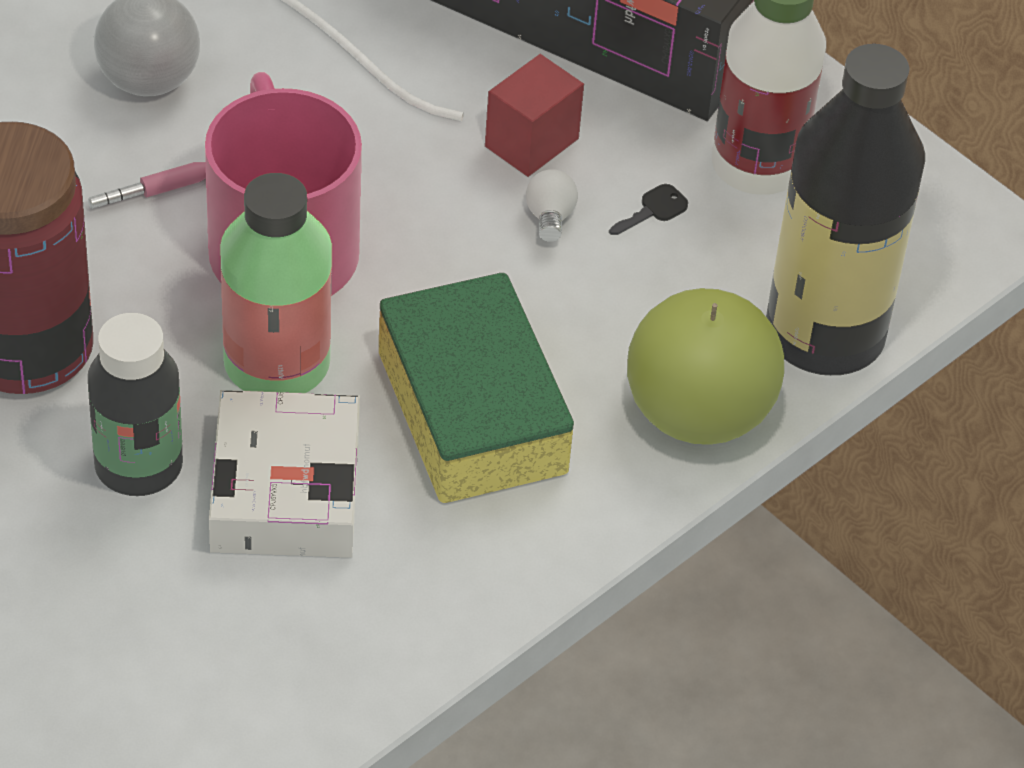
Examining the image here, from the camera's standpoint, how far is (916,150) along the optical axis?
151.7cm

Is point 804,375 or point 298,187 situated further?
point 804,375

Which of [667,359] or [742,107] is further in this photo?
[742,107]

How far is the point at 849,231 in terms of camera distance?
152.7 centimetres

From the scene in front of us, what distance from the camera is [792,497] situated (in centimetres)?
257.6

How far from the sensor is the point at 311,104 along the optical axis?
1610mm

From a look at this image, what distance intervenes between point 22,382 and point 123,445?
82 millimetres

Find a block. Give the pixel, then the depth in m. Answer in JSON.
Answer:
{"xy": [534, 115], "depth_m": 1.657}

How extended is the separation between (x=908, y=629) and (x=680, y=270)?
3.145 feet

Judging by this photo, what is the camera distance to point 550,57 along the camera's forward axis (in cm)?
174.7

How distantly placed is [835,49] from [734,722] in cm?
56.3

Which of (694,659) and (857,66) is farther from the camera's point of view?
(694,659)

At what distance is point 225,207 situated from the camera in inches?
62.16

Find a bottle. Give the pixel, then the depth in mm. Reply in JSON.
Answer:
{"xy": [847, 219], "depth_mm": 1521}

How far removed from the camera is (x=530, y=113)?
1.658m

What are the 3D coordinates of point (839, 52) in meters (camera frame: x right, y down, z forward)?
(0.229, -0.232, 2.223)

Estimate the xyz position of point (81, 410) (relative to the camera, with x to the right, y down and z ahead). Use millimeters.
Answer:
(-213, 13, 1571)

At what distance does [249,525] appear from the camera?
1.502m

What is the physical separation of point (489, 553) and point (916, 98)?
76.9 cm
